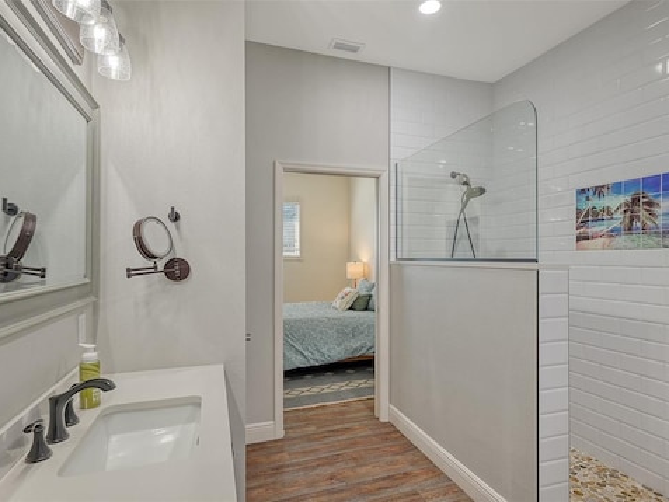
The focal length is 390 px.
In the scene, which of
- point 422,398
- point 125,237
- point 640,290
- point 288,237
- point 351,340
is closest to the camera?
point 125,237

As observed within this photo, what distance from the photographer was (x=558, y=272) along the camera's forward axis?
173cm

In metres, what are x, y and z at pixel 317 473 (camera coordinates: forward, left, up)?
(2.47, 0.10, -1.39)

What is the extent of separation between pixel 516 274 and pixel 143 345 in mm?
1785

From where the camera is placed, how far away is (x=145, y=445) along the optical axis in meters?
1.35

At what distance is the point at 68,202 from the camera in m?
1.47

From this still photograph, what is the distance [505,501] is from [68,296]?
85.4 inches

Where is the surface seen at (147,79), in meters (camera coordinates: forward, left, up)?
(1.89, 0.88, 0.81)

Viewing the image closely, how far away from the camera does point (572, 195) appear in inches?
110

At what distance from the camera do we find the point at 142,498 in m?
0.87

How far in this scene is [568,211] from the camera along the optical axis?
9.28ft

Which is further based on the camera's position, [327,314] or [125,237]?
[327,314]

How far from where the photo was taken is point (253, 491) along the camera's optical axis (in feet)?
7.54

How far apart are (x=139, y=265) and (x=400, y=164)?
2.18 metres

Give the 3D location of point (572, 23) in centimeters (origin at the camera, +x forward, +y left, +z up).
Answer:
(264, -163, 156)

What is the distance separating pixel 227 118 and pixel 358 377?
316 cm

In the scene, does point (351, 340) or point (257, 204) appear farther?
point (351, 340)

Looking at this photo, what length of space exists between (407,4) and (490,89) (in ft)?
5.01

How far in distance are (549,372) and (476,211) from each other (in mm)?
1086

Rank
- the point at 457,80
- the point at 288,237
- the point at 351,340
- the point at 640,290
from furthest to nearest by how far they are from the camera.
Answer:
the point at 288,237
the point at 351,340
the point at 457,80
the point at 640,290

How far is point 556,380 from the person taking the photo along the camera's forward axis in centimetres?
174

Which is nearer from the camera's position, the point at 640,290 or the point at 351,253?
the point at 640,290

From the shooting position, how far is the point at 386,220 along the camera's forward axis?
3276 mm
